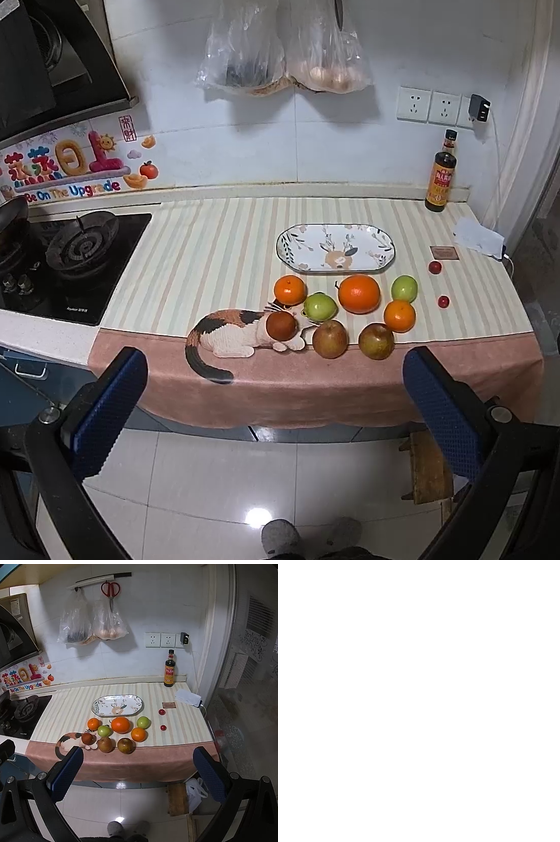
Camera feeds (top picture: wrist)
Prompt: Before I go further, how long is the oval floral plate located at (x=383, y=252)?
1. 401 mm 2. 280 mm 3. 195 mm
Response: 2

